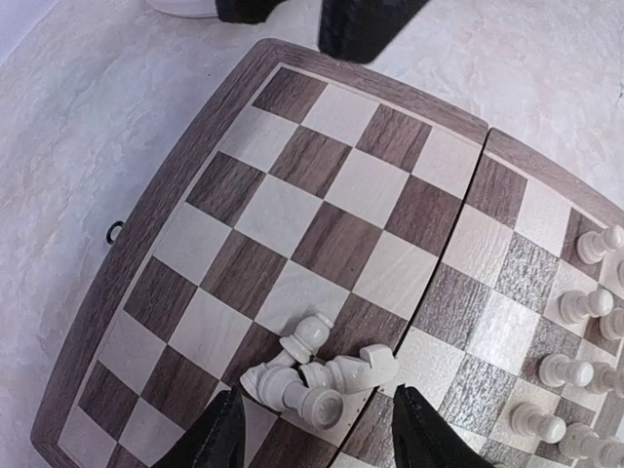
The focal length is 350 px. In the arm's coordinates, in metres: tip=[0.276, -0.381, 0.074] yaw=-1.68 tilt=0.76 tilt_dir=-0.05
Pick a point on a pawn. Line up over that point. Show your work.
Pawn: at (529, 421)
Spot straight below the gripper: (318, 402)
Gap right in the picture ≈ 0.088 m
Gap up in the picture ≈ -0.025 m
Picture right, in the arm's axes = (cos(yaw), sin(yaw)) = (cos(-1.68), sin(-1.68)) = (-0.109, -0.994)
Picture up, in the arm's axes = (-sin(yaw), cos(yaw)) = (0.994, -0.109)
Move = gap right × picture right + gap up × picture up = 0.088 × (-0.109, -0.994) + (-0.025) × (0.994, -0.109) = (-0.034, -0.085) m
New position = tip + move = (0.276, -0.381) + (-0.034, -0.085) = (0.242, -0.466) m
Length of the move = √((-0.034)² + (-0.085)²) = 0.092 m
Lined up before the move (within 0.02 m)? 0.092 ≥ 0.02, so no
